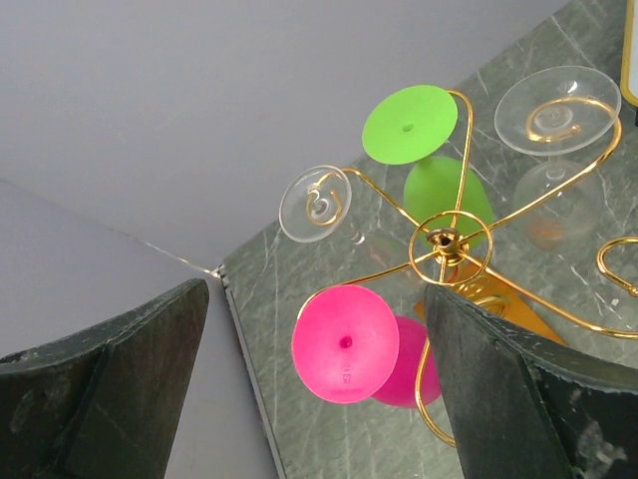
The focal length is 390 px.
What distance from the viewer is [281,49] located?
1.821ft

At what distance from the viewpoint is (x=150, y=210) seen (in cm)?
66.8

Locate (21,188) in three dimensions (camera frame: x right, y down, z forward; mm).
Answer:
(-418, -76, 544)

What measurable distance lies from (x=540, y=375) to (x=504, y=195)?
584 mm

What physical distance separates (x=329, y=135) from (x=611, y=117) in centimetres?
51.3

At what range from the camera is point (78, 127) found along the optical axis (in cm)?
52.1

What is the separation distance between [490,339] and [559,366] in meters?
0.018

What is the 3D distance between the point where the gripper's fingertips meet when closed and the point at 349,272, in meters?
0.526

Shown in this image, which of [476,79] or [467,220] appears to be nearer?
[467,220]

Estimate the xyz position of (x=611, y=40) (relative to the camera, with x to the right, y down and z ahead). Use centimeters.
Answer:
(46.2, -31.7, 60.8)

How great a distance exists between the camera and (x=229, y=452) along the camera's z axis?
0.567m

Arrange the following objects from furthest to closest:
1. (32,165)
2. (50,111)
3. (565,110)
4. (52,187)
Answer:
1. (52,187)
2. (32,165)
3. (50,111)
4. (565,110)

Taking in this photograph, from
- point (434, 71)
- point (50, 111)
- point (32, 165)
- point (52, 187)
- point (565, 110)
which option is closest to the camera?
point (565, 110)

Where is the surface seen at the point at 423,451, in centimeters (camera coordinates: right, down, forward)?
(13.9, 27.5, 50.9)

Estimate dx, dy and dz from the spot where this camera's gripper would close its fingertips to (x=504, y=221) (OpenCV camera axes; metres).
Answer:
(0.123, -0.033, 0.109)

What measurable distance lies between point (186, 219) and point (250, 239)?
0.148 m

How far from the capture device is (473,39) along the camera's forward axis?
0.662m

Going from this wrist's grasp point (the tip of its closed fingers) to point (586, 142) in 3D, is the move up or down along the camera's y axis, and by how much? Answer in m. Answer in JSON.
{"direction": "up", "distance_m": 0.078}

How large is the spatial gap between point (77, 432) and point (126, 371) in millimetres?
18

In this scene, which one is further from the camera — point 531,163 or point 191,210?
point 191,210

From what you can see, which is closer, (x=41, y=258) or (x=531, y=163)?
(x=41, y=258)

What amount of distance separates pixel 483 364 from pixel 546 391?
27 millimetres

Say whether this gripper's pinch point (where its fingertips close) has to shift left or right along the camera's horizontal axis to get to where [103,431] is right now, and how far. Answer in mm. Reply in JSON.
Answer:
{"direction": "left", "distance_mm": 46}

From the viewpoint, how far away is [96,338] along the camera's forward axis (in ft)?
0.297

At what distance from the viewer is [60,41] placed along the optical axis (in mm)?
447

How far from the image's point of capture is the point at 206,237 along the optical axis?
2.521 feet

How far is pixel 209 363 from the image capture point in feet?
2.147
